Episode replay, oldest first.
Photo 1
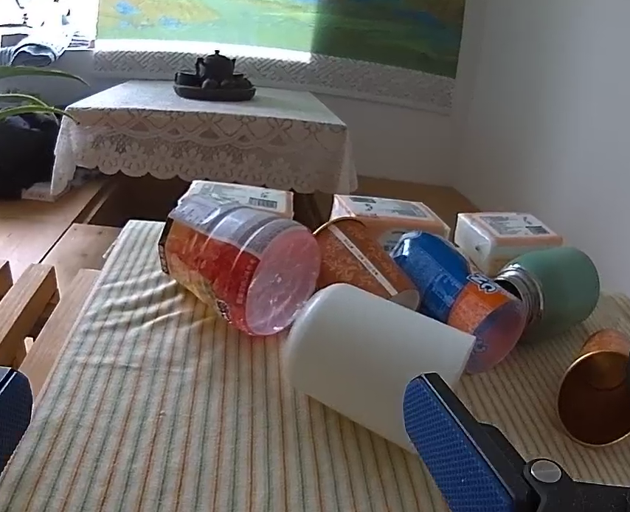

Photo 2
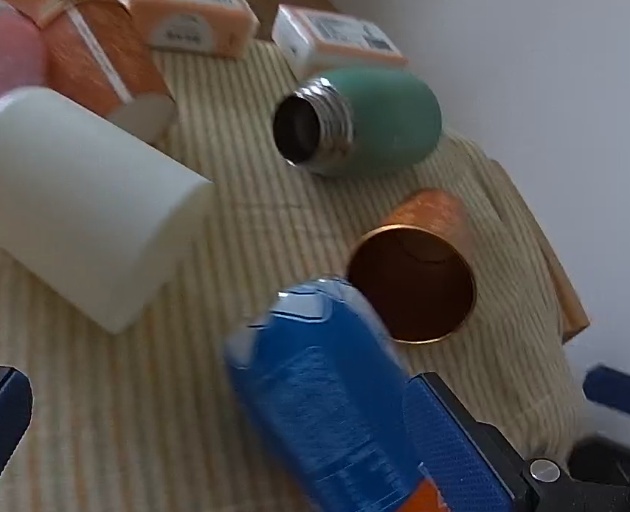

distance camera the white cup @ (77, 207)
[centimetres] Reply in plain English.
It's about 13.9 cm away.
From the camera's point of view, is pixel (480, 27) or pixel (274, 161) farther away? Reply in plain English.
Pixel (480, 27) is deeper.
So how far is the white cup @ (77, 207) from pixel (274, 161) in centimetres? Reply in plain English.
Estimated: 18.2 cm.
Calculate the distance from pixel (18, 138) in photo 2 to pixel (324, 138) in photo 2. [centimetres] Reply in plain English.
Approximately 17.1 cm.
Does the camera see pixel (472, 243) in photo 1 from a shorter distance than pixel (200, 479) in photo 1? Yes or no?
No
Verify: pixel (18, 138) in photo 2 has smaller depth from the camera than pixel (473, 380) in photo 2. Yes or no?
Yes
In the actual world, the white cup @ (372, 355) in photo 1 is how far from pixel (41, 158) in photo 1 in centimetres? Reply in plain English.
Around 124.7 cm.
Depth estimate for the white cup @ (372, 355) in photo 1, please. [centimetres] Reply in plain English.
23.2 cm.
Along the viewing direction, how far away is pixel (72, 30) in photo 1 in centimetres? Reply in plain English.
Somewhere near 151.6 cm.
